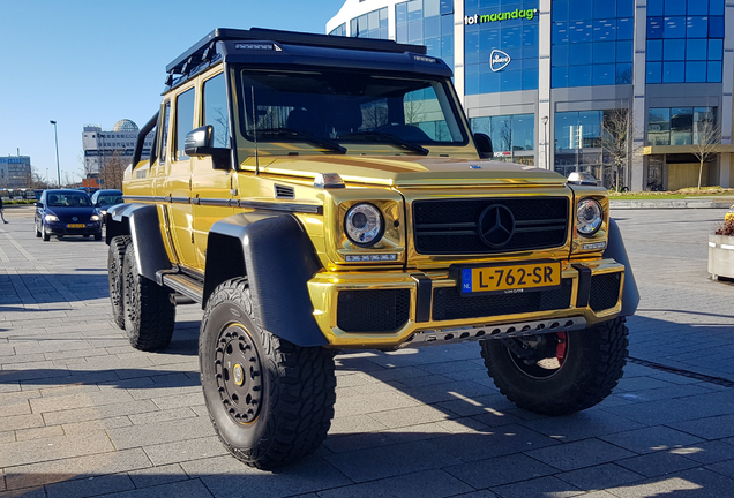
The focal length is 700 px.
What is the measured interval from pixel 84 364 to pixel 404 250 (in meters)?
4.03

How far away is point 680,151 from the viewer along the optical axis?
2037 inches

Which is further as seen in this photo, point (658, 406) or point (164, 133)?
point (164, 133)

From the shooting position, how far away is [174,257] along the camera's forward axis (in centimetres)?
587

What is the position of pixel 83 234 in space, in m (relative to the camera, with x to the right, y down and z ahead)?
(-9.43, -0.48, 23.20)

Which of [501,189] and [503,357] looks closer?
[501,189]

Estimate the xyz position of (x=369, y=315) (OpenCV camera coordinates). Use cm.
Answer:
(1, 32, 340)

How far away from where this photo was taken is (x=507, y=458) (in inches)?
157

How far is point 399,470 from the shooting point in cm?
383

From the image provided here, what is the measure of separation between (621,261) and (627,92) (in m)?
50.6

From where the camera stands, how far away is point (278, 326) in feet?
11.1

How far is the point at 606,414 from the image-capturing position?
479 cm

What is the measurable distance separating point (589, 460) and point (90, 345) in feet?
16.9

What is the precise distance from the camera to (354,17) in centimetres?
5788

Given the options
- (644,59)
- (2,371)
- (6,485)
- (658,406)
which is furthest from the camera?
(644,59)

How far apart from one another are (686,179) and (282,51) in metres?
58.5

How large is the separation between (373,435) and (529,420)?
1.10m

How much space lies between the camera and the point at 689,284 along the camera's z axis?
10562 mm

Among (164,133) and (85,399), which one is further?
(164,133)

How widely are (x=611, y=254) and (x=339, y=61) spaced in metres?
2.22

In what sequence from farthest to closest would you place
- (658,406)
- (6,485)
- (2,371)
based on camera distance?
(2,371) → (658,406) → (6,485)

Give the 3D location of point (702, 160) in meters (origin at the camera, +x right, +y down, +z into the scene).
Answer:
(23.73, -6.25, 49.34)

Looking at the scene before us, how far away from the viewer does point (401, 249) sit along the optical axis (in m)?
3.47
